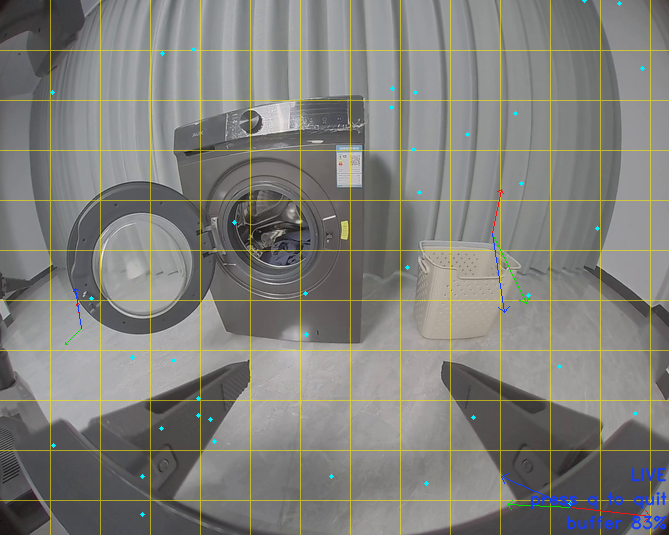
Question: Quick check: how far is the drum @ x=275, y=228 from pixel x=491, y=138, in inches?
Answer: 48.5 inches

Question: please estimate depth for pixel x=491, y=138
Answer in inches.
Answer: 32.6 inches

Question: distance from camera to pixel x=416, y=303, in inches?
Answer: 35.4 inches

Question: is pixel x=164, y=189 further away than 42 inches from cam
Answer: No

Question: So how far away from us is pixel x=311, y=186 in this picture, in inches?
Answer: 21.4 inches

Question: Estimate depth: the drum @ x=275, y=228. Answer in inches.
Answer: 35.8 inches

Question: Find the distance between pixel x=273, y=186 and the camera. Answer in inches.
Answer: 21.6 inches

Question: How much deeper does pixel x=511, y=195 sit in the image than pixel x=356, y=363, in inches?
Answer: 8.9 inches

